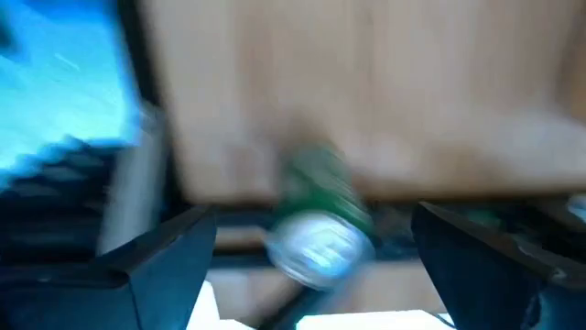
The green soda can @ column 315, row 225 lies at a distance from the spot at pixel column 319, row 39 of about 0.15 m.
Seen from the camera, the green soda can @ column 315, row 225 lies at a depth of 0.18 m.
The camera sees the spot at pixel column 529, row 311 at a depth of 0.06 m.
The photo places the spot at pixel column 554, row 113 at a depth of 0.27 m.
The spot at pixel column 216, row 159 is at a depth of 0.29 m.
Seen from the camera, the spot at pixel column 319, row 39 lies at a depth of 0.24 m.
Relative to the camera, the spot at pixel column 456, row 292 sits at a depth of 0.08 m.
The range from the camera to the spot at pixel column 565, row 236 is 0.25 m.
